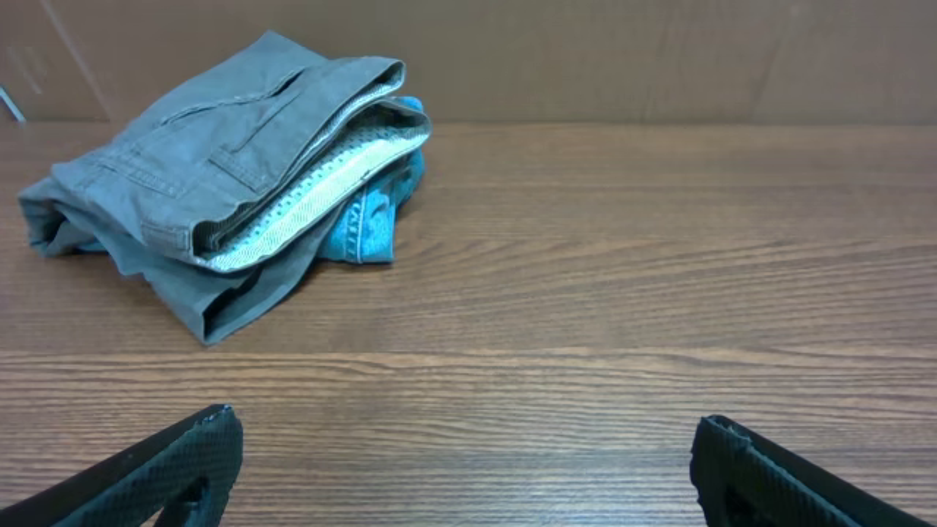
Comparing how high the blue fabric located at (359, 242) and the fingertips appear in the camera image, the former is higher.
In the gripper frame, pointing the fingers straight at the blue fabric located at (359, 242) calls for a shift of 8.5 centimeters to the left and 7.2 centimeters down.
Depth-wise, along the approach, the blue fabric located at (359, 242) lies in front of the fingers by 26.3 centimeters.
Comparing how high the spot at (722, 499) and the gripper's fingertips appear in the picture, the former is lower.
